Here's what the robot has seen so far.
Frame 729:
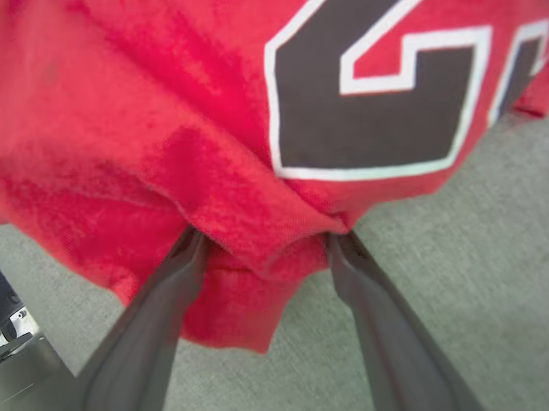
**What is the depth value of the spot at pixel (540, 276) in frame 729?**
0.097 meters

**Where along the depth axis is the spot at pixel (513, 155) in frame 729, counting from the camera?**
0.094 meters

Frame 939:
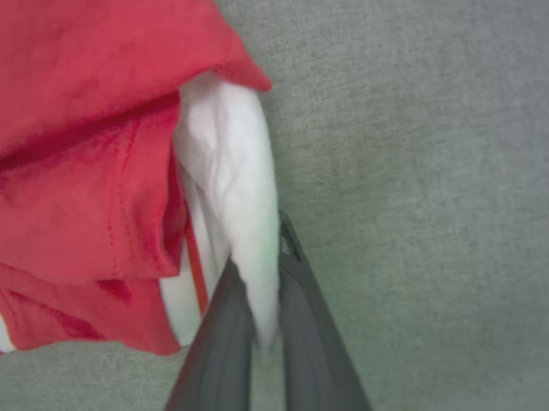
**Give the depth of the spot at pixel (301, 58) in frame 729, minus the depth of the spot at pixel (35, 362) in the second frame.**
-0.046 meters

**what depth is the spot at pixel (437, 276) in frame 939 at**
0.110 meters

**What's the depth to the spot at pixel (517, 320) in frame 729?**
0.099 meters

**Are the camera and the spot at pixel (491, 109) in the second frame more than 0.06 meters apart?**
yep

